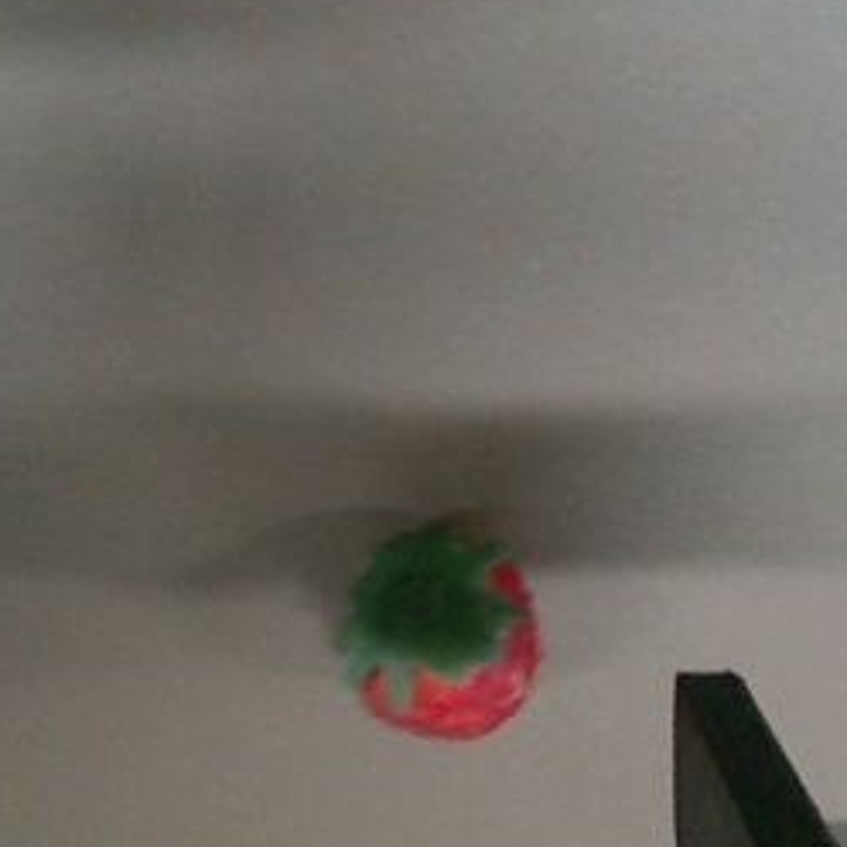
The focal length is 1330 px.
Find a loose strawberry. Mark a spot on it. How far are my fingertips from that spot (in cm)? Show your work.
Where the fingertips would meet: at (297, 712), depth ≈ 16.4 cm
Loose strawberry: at (442, 640), depth ≈ 20.7 cm
Forward = object depth - fingertip depth = 20.7 - 16.4 = 4.3 cm
Right of the fingertips ≈ 2.0 cm
Down from the fingertips ≈ 0.4 cm
Total distance = sqrt(forward^2 + right^2 + down^2) = sqrt(4.3^2 + 2.0^2 + 0.4^2) = 4.8 cm
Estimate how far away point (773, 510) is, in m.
0.221
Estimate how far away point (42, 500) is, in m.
0.223
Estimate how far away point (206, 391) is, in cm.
21.6
